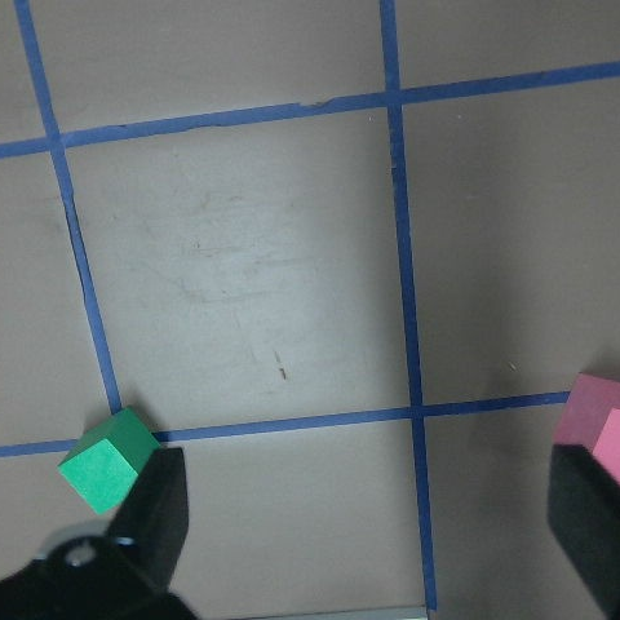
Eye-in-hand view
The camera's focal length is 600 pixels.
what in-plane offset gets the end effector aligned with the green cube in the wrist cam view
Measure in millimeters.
178 mm left and 132 mm down
